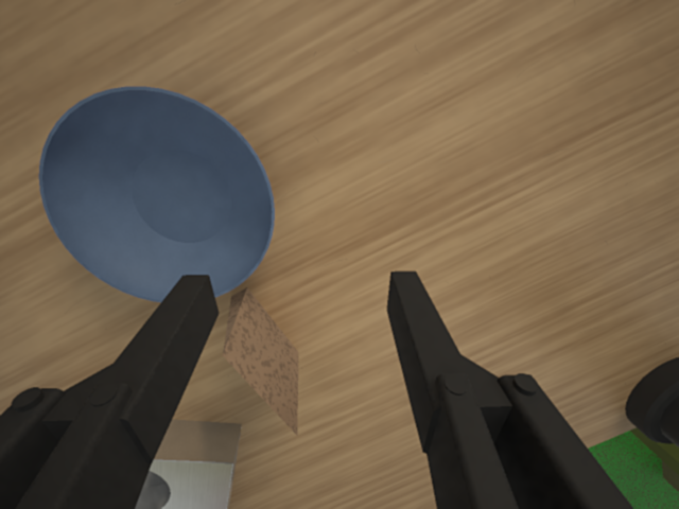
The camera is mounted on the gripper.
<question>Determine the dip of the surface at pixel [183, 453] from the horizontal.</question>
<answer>90°</answer>
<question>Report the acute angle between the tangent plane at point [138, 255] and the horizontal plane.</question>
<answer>37°</answer>
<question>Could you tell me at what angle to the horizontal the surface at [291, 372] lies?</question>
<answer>90°</answer>
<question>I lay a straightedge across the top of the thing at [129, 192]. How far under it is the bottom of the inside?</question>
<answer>25 mm</answer>
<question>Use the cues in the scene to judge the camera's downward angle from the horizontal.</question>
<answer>67°</answer>
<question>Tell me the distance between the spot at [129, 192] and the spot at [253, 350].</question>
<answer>110 mm</answer>
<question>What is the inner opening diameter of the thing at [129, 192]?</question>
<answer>104 mm</answer>
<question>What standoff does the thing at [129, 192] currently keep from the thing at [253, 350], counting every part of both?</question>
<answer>13 mm</answer>
